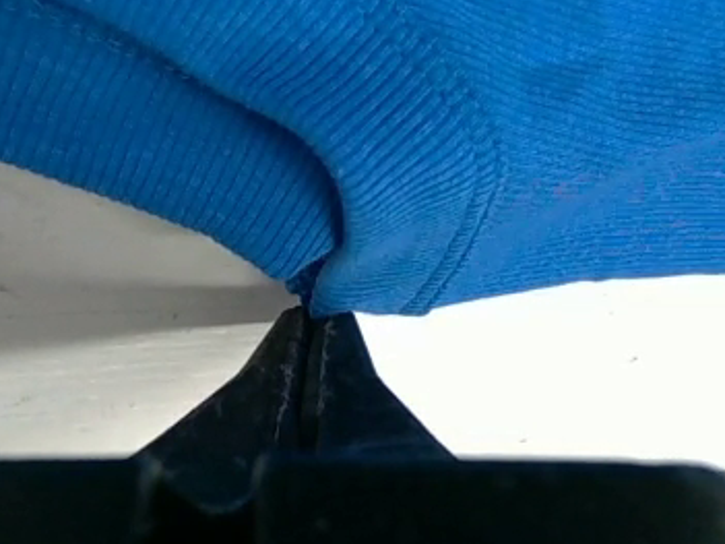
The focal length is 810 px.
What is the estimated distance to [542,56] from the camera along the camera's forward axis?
12.9 cm

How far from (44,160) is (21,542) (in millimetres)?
86

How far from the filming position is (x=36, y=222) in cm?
12.0

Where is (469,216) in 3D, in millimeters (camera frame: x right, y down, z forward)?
(19, -10, 141)

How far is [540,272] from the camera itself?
0.559ft

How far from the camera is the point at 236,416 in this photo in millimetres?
93

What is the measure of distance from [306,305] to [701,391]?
162 millimetres

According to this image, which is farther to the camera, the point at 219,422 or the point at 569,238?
the point at 569,238

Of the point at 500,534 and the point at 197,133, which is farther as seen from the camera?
the point at 197,133

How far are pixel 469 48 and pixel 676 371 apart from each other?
15.1 centimetres

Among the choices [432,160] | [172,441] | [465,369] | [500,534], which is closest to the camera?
[500,534]

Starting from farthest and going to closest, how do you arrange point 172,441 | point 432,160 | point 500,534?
point 432,160 → point 172,441 → point 500,534

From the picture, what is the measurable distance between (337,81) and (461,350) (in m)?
0.090

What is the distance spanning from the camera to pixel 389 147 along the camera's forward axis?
0.123 m

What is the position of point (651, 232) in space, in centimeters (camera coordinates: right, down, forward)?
(6.3, -0.9, 17.7)

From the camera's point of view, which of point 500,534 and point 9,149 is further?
point 9,149

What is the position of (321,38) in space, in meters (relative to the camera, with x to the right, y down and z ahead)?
(-0.006, -0.032, 0.109)

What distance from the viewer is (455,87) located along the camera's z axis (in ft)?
0.400

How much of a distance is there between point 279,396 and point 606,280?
10.8 centimetres

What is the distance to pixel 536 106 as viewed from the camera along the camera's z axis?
0.134 meters

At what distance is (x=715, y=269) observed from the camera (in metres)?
0.197

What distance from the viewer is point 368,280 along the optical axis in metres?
0.146

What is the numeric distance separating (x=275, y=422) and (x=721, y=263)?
5.61 inches
